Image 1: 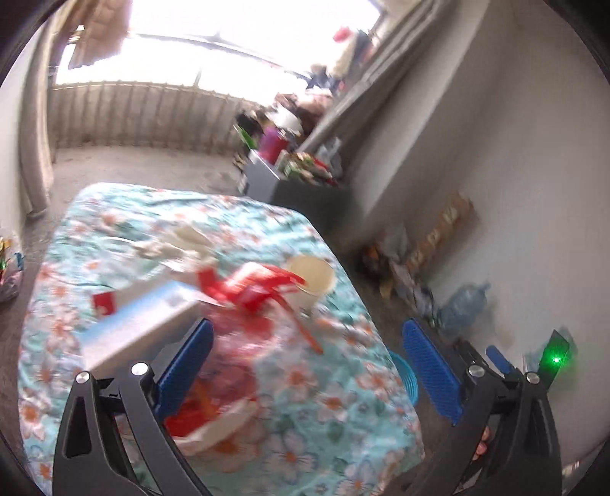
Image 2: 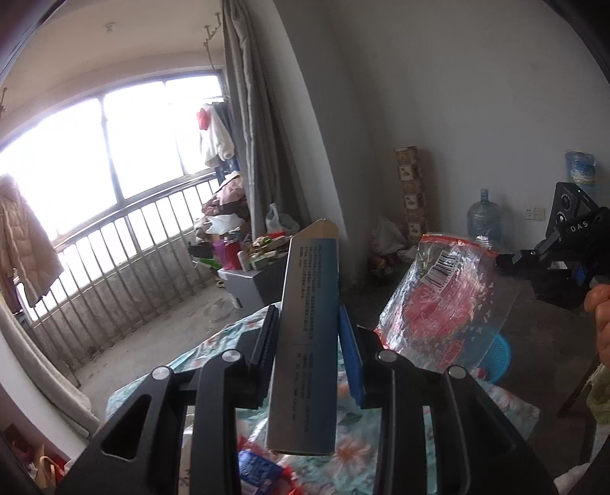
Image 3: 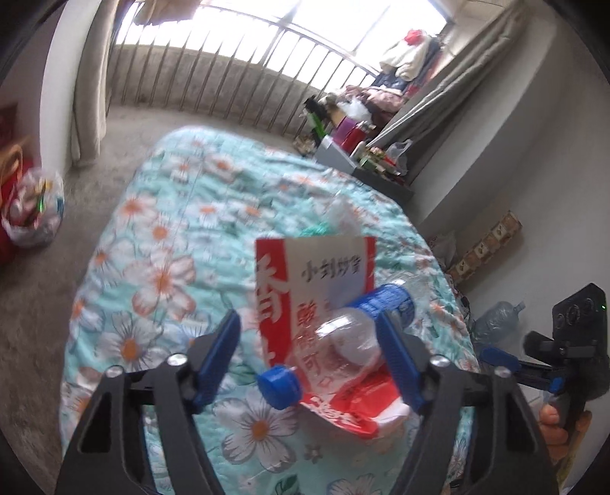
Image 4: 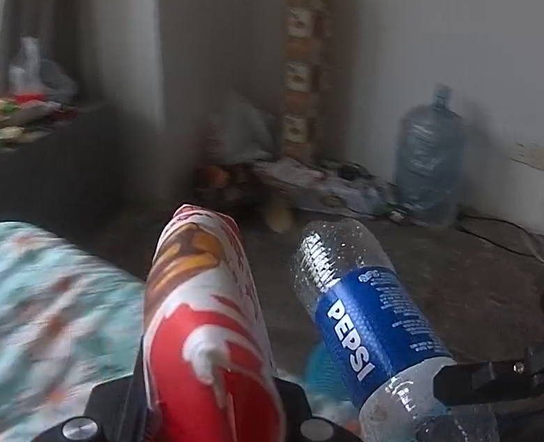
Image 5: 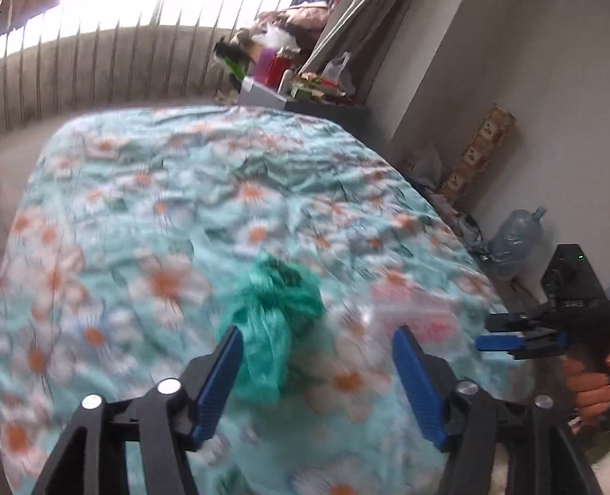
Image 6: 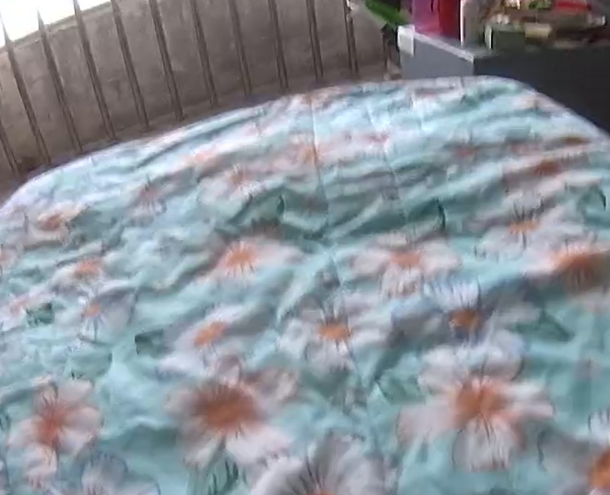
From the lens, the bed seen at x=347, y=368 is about two hundred sixty-five millimetres away.
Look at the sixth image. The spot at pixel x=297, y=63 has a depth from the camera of two thousand two hundred ninety-eight millimetres.
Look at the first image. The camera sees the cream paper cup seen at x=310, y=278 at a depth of three hundred forty-nine millimetres.
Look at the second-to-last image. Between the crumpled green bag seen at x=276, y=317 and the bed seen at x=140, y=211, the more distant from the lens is the bed.
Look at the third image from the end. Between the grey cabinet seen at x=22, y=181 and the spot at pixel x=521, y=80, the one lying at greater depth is the spot at pixel x=521, y=80.
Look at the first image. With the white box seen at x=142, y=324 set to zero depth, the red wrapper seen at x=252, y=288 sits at eighty-three millimetres.
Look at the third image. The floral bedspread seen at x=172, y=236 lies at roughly two hundred fourteen millimetres from the camera.
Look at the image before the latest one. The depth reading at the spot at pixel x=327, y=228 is three hundred seventeen millimetres.
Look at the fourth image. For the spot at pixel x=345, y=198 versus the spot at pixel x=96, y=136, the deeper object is the spot at pixel x=345, y=198.
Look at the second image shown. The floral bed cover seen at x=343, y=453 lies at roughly two hundred twelve millimetres from the camera.
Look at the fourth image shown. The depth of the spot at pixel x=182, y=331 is eighty-nine millimetres.
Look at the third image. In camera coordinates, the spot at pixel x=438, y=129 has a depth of one thousand one hundred ninety-four millimetres.
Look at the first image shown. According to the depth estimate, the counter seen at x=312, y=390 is two hundred eighty millimetres from the camera.
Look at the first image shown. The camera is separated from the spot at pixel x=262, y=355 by two hundred eight millimetres.
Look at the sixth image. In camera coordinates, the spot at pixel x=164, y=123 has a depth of two thousand three hundred twelve millimetres.
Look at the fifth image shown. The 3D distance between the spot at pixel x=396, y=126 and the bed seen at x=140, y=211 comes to one thousand three hundred eighty-five millimetres.
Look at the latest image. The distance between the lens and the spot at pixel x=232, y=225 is three hundred ninety-three millimetres.
